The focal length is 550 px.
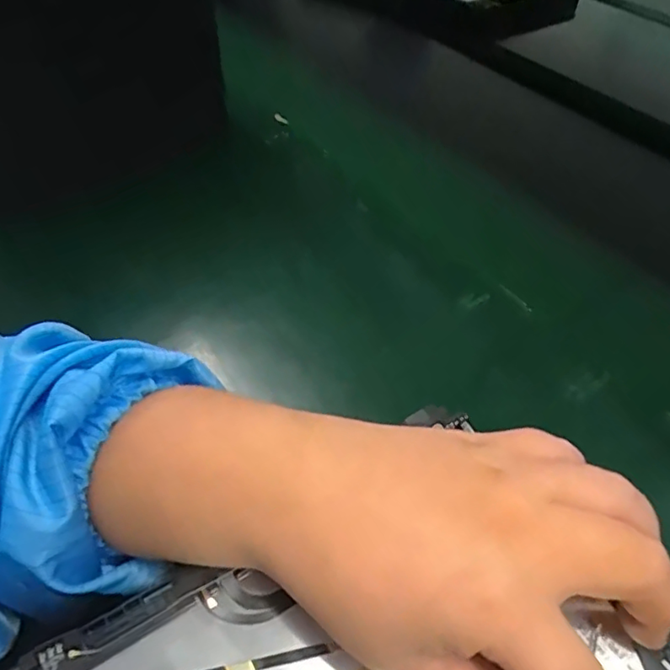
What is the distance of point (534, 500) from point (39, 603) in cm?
19.3

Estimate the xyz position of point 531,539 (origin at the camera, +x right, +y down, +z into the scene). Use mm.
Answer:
(55, 58, 156)

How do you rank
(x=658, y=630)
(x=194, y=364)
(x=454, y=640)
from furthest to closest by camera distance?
(x=194, y=364) > (x=658, y=630) > (x=454, y=640)

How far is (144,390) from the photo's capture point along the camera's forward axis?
8.23 inches

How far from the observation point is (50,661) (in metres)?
0.180

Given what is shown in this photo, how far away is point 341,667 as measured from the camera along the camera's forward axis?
182 millimetres

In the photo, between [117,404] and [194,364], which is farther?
[194,364]

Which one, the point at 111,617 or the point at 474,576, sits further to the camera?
the point at 111,617

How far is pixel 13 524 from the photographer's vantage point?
0.578ft

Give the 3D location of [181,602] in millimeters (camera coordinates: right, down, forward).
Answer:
(-53, 92, 193)

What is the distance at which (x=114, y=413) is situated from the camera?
0.199 m

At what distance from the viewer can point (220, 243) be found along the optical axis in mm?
897

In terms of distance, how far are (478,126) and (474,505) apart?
0.840m

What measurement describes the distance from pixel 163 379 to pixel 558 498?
149 millimetres

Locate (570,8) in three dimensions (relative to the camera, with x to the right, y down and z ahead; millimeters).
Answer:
(373, -519, 875)

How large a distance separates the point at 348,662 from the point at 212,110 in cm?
51.3

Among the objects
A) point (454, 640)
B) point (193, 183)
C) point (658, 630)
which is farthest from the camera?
point (193, 183)

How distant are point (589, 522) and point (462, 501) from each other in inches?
1.49

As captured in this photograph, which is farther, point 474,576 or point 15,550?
point 15,550

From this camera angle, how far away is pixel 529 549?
155 millimetres

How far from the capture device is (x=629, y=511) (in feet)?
0.551

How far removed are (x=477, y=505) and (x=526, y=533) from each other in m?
0.015

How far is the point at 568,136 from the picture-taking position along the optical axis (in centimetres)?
87.1
